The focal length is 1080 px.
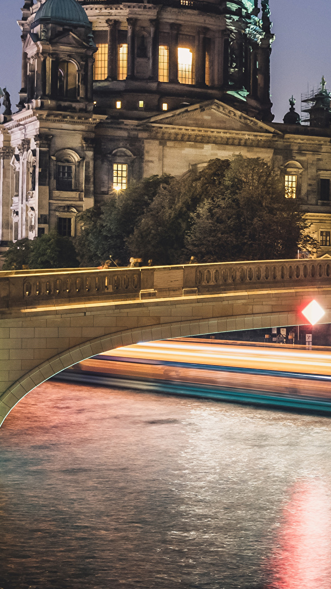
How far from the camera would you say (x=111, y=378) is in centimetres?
5236

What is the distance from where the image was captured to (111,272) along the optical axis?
3367 cm

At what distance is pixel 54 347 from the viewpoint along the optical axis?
3230cm

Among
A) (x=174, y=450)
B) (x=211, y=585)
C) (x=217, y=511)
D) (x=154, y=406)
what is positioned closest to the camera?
(x=211, y=585)

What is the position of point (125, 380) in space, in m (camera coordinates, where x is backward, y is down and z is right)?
(-51.44, 4.03, -1.89)

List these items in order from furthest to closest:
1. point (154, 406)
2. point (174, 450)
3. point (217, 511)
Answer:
point (154, 406)
point (174, 450)
point (217, 511)

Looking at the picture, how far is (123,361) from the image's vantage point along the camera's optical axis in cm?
5301

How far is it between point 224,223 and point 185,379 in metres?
16.1

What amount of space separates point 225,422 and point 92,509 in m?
13.6

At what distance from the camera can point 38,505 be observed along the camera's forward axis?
28545 mm

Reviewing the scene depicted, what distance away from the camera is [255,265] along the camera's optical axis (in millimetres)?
36339

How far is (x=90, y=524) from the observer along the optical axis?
27047mm

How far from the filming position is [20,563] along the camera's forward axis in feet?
79.8

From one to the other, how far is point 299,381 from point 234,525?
50.6 feet

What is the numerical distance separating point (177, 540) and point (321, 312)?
1259cm

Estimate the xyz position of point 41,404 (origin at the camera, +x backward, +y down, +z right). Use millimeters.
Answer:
(-46266, 4617, -5218)

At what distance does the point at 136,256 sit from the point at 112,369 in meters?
14.3

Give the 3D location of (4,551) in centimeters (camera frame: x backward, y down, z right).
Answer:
(-2511, 581, -366)

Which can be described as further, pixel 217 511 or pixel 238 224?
pixel 238 224

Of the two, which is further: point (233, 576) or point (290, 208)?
point (290, 208)

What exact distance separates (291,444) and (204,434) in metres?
3.47

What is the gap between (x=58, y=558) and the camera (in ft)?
80.6

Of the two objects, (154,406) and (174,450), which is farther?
(154,406)
